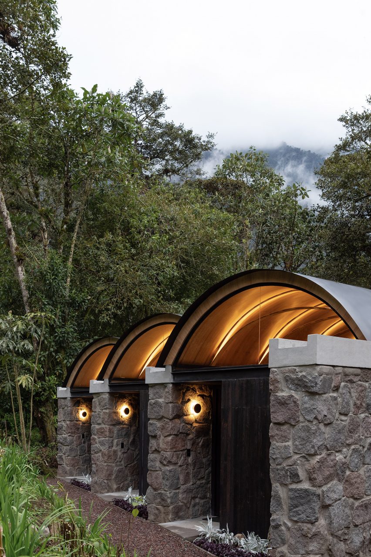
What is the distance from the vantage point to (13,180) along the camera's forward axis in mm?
16141

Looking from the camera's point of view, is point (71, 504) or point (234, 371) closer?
point (71, 504)

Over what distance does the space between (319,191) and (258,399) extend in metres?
17.3

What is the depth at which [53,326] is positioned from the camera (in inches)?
569

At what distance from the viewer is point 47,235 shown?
16.9 meters

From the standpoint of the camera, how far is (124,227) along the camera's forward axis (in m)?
17.3

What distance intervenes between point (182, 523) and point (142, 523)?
0.63 meters

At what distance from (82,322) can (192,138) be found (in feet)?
52.2

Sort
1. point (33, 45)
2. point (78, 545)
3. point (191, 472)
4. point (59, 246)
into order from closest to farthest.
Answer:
point (78, 545), point (191, 472), point (33, 45), point (59, 246)

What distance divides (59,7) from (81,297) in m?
8.18

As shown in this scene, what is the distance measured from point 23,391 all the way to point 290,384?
445 inches

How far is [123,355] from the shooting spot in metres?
10.1

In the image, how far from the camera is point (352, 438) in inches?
208

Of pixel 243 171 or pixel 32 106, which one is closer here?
pixel 32 106

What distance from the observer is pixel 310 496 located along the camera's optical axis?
16.1 ft

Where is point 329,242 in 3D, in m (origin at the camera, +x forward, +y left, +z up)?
(18.27, -5.17, 1.27)

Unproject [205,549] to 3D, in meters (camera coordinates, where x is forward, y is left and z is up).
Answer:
(6.23, -0.25, -3.31)

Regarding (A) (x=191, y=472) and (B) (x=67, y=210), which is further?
(B) (x=67, y=210)

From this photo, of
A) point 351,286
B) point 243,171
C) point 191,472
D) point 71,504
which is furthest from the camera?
point 243,171

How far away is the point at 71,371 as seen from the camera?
39.7ft

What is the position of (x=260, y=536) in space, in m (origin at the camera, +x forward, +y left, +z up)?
(6.29, -0.93, -3.18)

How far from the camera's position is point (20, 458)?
8500 mm

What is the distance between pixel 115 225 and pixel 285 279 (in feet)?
38.1
